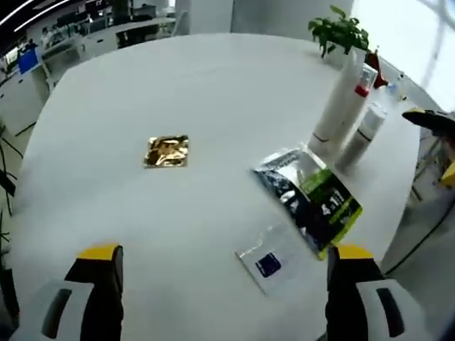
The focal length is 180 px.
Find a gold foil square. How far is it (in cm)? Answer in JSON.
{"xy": [169, 151], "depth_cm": 26.6}
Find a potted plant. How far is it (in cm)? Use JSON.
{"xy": [341, 35], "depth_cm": 57.0}
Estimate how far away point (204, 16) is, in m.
2.082
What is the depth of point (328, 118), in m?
0.226
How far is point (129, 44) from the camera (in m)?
2.098
